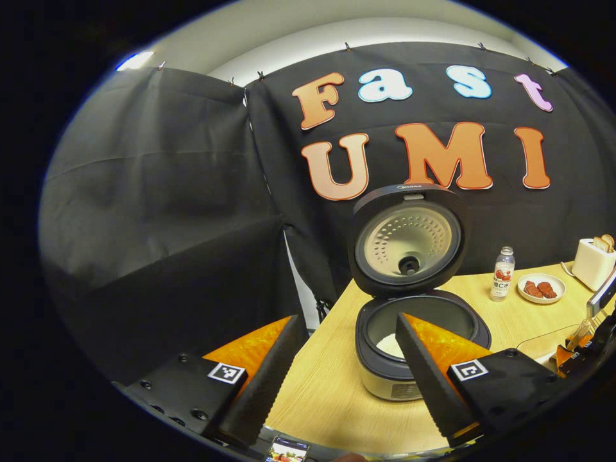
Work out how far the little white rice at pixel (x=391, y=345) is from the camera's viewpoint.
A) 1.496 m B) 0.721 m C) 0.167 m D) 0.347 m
D
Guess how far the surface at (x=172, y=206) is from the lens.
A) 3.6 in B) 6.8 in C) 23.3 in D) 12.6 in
C
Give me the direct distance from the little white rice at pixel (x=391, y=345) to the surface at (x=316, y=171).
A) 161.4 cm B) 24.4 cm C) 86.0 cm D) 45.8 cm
C
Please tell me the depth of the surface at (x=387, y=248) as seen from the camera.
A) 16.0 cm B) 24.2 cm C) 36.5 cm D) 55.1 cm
C
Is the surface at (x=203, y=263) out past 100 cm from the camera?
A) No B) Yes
A
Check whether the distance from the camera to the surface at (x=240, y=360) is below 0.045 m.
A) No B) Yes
A
